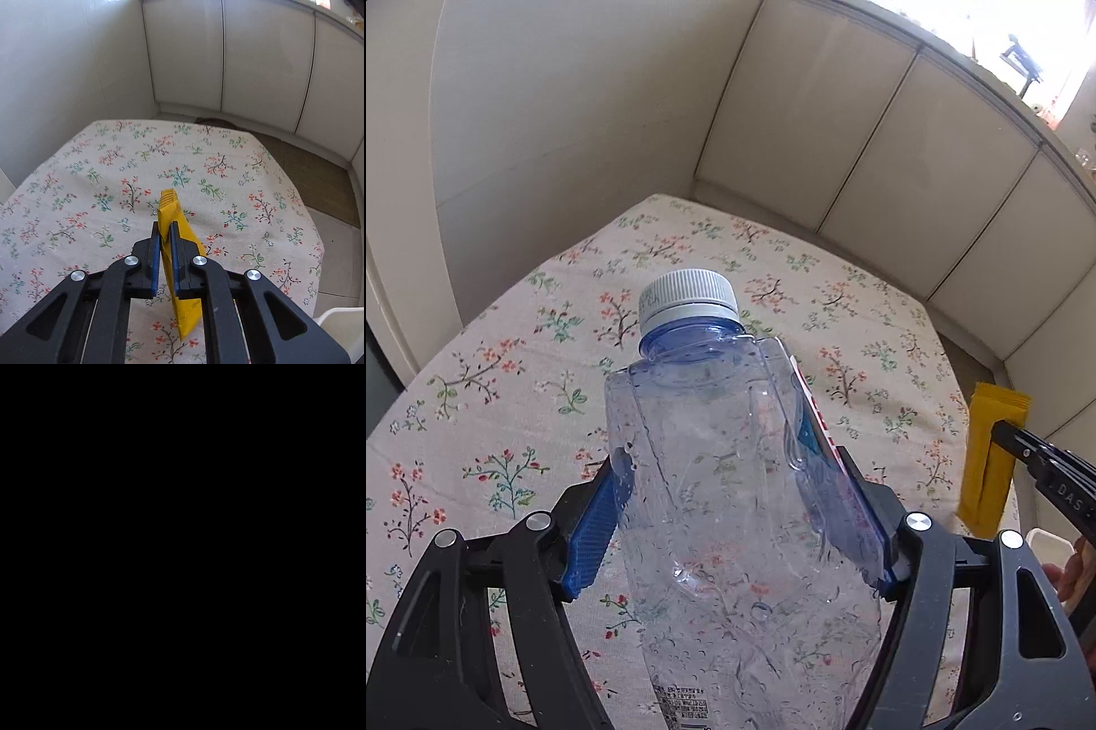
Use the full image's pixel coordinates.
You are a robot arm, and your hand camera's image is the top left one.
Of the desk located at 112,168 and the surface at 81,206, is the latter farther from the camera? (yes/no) No
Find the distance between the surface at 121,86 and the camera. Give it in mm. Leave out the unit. 674
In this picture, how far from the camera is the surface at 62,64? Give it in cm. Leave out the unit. 37.2
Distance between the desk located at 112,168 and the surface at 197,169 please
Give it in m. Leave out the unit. 0.148
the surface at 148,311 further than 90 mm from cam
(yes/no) Yes
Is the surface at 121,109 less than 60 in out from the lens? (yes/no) Yes
